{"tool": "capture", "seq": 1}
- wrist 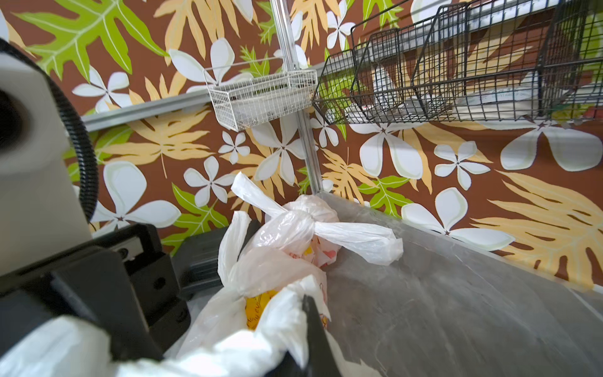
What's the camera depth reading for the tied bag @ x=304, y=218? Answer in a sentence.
Measured from the camera, the tied bag @ x=304, y=218 is 16.2 inches away.
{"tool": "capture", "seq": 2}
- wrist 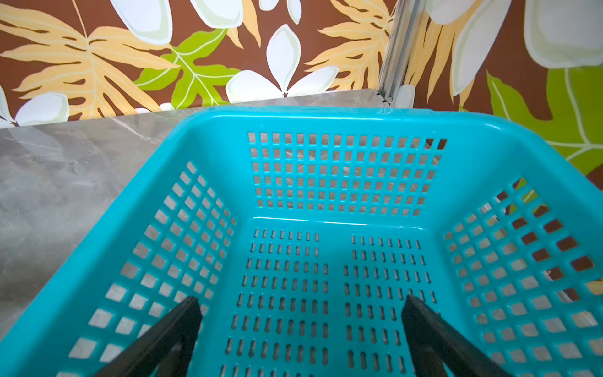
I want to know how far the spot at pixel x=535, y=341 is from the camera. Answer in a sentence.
The distance from the camera to the spot at pixel x=535, y=341 is 4.7 inches.
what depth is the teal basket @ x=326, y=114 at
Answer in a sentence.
The image puts the teal basket @ x=326, y=114 at a depth of 6.5 inches.
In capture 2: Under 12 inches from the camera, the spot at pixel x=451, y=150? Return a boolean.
true
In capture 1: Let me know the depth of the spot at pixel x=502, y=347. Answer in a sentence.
The spot at pixel x=502, y=347 lies at roughly 11.3 inches from the camera.
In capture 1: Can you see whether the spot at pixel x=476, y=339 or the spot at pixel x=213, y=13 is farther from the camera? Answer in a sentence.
Between the spot at pixel x=476, y=339 and the spot at pixel x=213, y=13, the more distant from the lens is the spot at pixel x=213, y=13.
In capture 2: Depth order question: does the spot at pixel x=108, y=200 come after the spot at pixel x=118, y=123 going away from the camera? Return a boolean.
false
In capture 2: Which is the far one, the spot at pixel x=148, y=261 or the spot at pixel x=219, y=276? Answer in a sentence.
In terms of distance to the camera, between the spot at pixel x=148, y=261 and the spot at pixel x=219, y=276 the larger belongs to the spot at pixel x=219, y=276.
